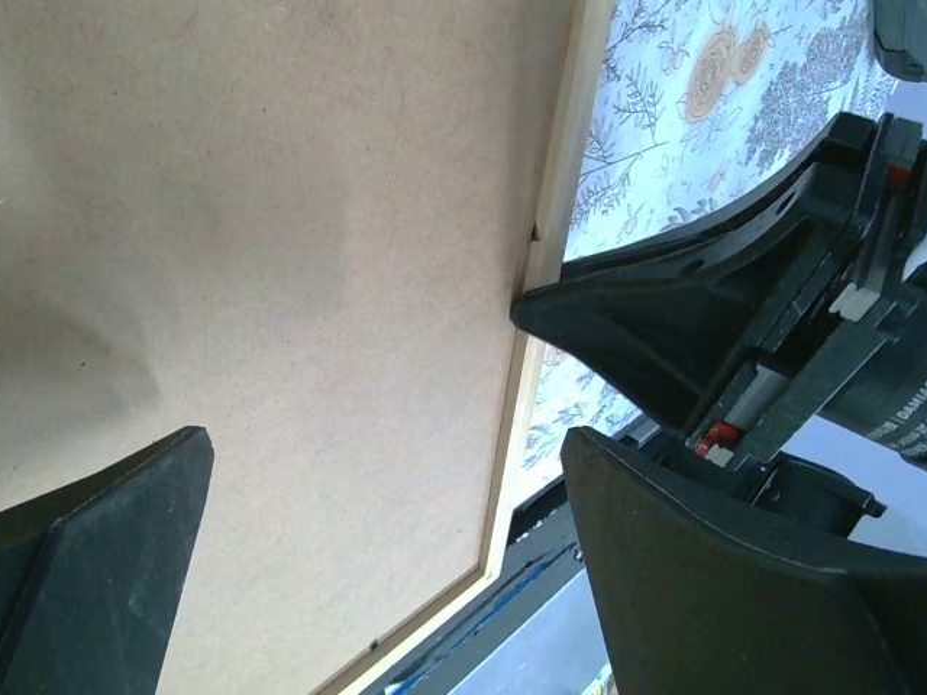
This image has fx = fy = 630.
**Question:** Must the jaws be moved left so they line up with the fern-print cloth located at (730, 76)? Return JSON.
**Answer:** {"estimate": false}

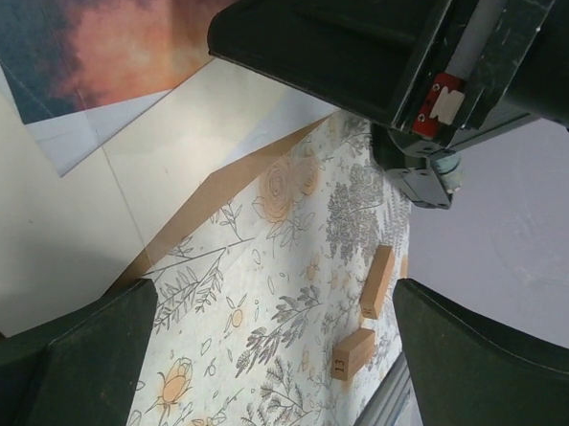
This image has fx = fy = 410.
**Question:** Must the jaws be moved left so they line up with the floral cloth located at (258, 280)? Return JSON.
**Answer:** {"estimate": true}

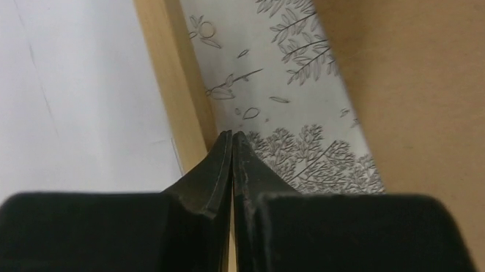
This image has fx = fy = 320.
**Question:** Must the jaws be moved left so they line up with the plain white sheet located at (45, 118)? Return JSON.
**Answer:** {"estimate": true}

